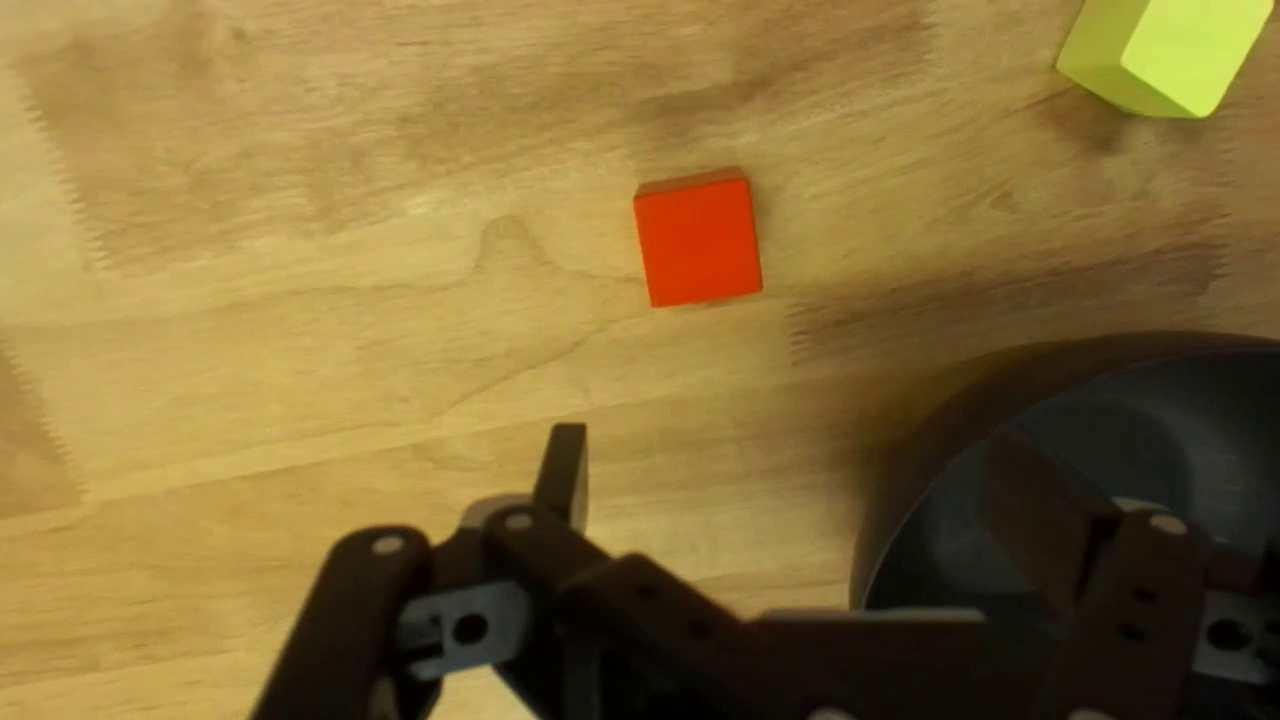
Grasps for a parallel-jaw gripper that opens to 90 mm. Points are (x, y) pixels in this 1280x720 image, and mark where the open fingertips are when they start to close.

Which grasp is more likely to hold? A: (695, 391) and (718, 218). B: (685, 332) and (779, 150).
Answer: B

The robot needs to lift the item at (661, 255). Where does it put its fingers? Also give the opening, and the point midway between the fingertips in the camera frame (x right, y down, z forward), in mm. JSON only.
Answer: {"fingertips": [[609, 247], [785, 216]], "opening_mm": 55, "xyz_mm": [17, -41, 225]}

